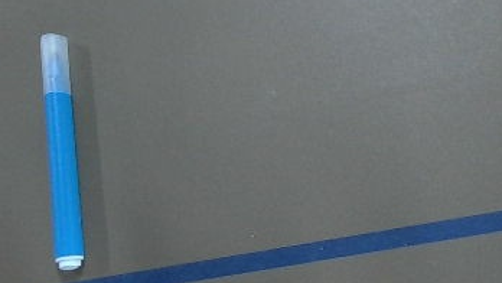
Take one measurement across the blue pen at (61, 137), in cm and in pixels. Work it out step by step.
Physical size: about 13.5 cm
Opposite edges: (54, 33), (70, 269)
Apparent size = sqrt((70 - 54)^2 + (269 - 33)^2) = 237 px
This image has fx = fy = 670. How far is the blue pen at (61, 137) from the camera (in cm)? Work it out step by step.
Depth = focal length * physical size / apparent size = 670 * 13.5 / 237 = 38.2 cm
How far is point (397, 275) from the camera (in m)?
0.338
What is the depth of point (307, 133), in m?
0.360
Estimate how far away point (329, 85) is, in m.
0.363
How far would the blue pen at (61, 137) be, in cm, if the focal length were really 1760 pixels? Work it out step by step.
Depth = focal length * physical size / apparent size = 1760 * 13.5 / 237 = 100.3 cm
